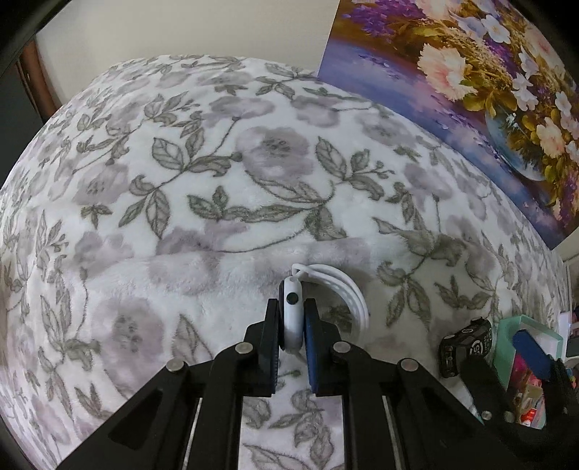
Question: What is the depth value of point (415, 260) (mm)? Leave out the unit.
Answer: 153

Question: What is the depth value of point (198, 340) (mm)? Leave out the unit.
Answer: 118

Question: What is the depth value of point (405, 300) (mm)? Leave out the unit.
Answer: 143

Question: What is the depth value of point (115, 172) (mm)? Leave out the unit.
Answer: 151

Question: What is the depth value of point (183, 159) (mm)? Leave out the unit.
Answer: 163

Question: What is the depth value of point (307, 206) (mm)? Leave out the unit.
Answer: 160

